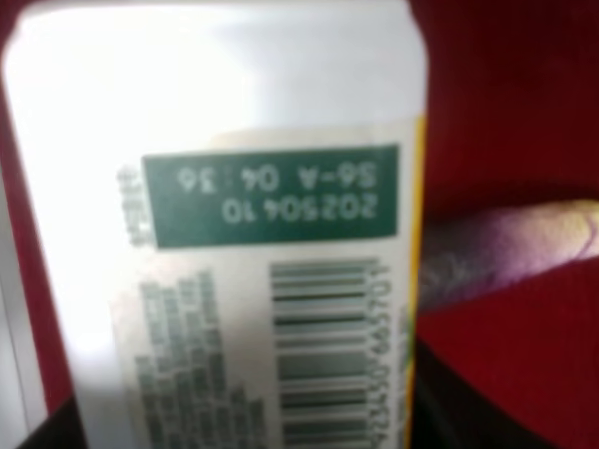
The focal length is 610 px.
**Question:** What is the direct line distance between the surface at (539, 64) and the surface at (5, 387)? Round it. Reply in plain English.
**Answer:** 11 inches or so.

**Question:** how far is it the surface at (422, 29) to the surface at (576, 94)
Round it. Reply in plain English.
**Answer:** 3 inches or so.

**Question:** Please compute the straight-line distance between the surface at (493, 117) and the surface at (506, 210). Round it. Reply in plain English.
**Answer:** Looks like 2 inches.

**Question:** distance camera the surface at (506, 210)
Round it. Reply in plain English.
**Answer:** Looks like 10 inches.

**Question:** What's the range from the camera to the surface at (576, 94)? Round it. Reply in plain English.
**Answer:** Somewhere near 11 inches.

**Question:** From where this photo was taken, how far away is the surface at (539, 64)? Round it. Reply in plain English.
**Answer:** Depth: 11 inches.

**Question:** From where this photo was taken, how far away is the surface at (5, 387)? Round it. Reply in plain English.
**Answer:** The surface at (5, 387) sits about 11 inches away.

